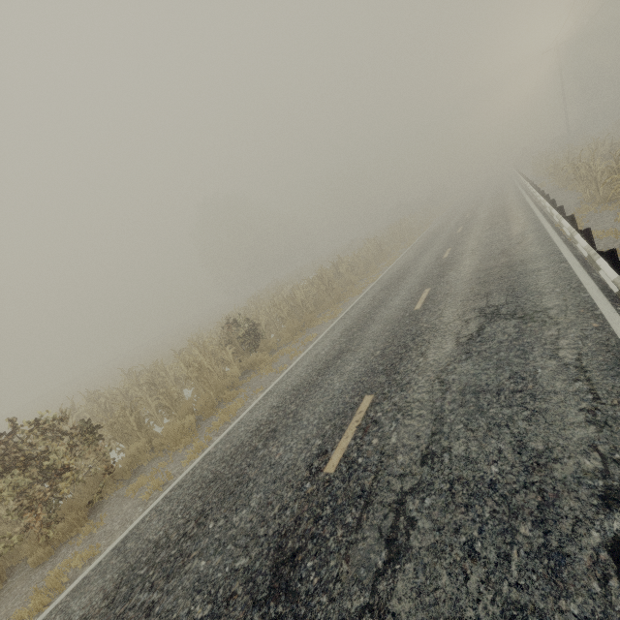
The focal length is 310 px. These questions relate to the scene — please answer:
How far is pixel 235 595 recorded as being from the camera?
320 cm

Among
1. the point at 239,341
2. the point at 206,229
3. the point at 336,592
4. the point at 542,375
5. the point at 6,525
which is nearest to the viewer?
the point at 336,592

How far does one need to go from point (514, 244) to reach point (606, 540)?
10551 millimetres

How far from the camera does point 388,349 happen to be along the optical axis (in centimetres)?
717

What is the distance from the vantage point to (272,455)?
17.3 ft

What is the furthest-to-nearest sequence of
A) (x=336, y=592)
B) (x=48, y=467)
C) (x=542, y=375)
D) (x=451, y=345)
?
(x=48, y=467), (x=451, y=345), (x=542, y=375), (x=336, y=592)

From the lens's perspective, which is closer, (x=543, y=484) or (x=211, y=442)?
(x=543, y=484)

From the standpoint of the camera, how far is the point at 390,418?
4762 millimetres

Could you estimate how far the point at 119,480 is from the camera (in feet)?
25.7

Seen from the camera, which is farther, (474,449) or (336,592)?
(474,449)

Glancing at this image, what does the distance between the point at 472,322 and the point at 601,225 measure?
6714 millimetres

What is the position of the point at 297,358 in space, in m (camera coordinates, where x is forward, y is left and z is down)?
(9.95, 0.39, 1.57)

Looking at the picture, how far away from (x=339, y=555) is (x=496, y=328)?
4.82m

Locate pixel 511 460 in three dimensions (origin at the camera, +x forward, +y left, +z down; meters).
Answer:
(3.28, -2.13, 1.59)

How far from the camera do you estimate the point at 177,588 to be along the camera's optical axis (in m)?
3.61

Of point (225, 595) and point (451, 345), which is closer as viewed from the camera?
point (225, 595)

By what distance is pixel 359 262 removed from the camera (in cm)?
2153

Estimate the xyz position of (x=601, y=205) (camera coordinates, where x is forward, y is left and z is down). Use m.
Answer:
(10.63, -9.98, -3.57)

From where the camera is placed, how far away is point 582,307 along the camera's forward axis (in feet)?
17.9
